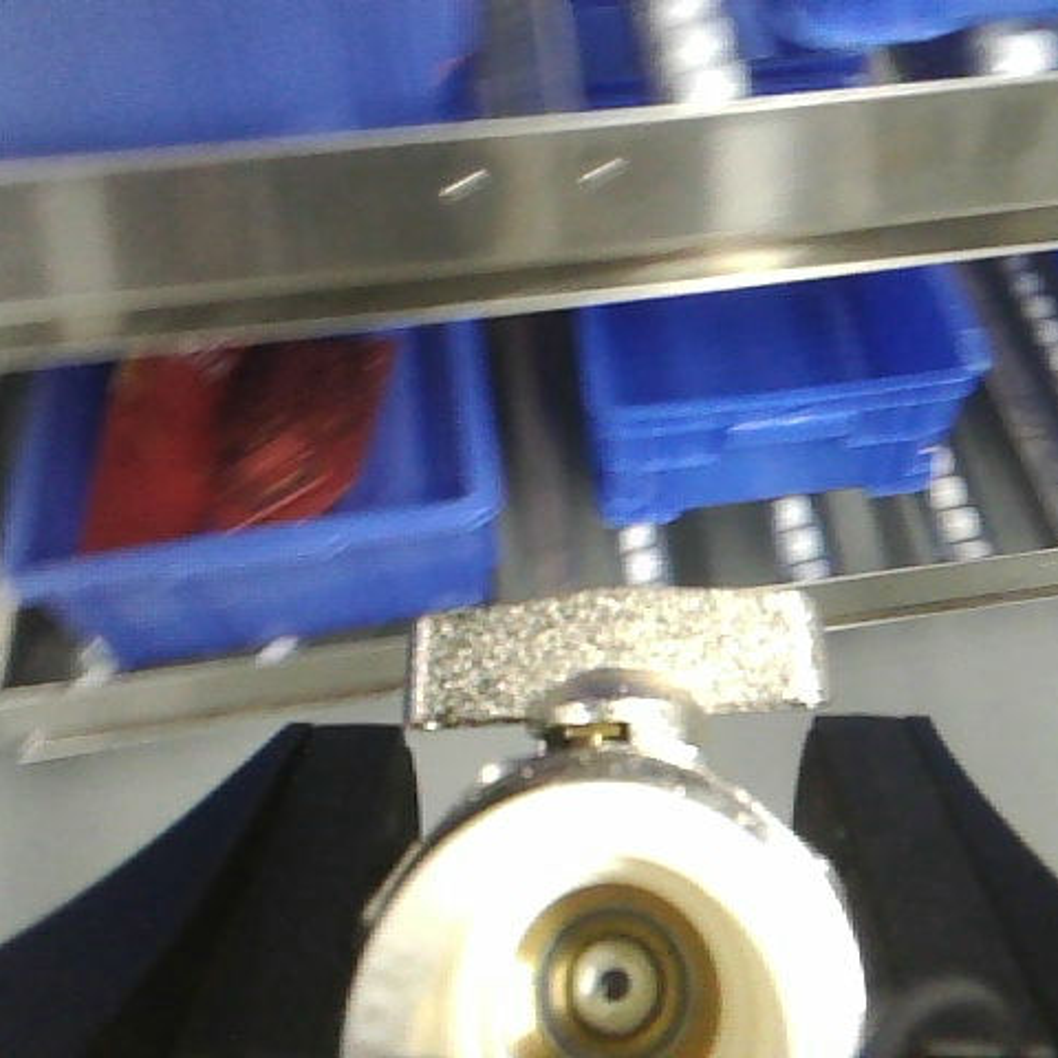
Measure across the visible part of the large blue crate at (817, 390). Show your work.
Real size ≈ 31.0 cm
Opposite edges: (591, 418), (983, 371)
Size in the image = √((983 - 591)² + (418 - 371)²) = 395 px
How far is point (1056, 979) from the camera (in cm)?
8.0
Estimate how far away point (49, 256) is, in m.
0.459
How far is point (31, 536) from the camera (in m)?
0.823
